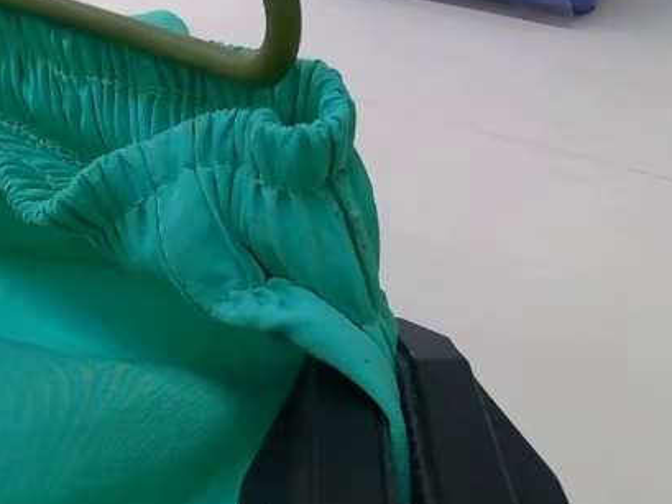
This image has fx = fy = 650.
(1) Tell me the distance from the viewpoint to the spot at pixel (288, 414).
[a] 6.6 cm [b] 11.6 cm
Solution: [a]
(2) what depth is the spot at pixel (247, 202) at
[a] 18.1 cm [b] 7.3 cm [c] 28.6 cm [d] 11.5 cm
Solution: [b]
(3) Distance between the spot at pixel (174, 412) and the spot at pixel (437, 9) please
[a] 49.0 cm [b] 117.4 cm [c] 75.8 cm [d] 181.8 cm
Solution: [a]
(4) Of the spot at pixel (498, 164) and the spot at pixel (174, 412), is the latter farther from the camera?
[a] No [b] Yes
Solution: [a]
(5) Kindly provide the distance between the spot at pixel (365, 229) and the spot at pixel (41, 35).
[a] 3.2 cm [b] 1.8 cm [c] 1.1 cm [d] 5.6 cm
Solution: [d]
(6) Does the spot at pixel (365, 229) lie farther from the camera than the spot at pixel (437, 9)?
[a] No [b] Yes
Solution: [a]
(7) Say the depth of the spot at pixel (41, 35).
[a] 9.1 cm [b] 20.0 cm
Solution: [a]
